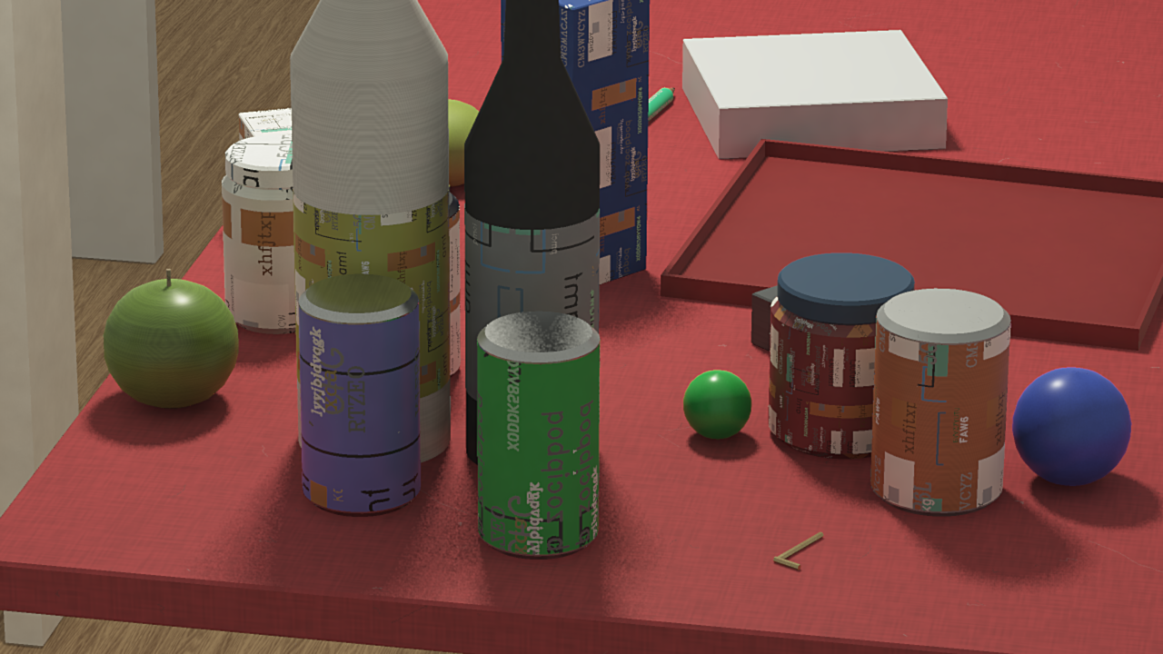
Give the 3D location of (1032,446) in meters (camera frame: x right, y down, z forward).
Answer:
(0.252, 0.067, 2.336)

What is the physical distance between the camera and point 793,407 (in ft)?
7.84

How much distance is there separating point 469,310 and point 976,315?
0.28 metres

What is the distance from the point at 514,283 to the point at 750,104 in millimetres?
554

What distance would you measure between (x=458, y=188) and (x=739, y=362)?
34.5 centimetres

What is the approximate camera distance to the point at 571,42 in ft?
8.40

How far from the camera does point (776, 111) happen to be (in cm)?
284.4

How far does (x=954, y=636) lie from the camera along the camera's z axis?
7.176 ft

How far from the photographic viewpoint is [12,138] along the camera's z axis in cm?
381.6

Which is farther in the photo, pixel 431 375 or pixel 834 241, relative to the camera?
pixel 834 241

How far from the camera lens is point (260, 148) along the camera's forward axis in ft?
8.36

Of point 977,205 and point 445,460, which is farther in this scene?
point 977,205

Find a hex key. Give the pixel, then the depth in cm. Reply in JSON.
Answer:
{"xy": [794, 550], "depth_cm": 227.7}

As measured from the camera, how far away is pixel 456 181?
278.2cm

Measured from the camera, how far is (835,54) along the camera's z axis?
9.647ft

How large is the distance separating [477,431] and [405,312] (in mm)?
120

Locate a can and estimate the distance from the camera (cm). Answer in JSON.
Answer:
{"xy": [538, 434], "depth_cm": 223.7}

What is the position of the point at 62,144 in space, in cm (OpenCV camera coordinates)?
(-49.0, -17.2, 394.8)

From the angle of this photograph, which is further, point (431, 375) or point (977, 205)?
point (977, 205)
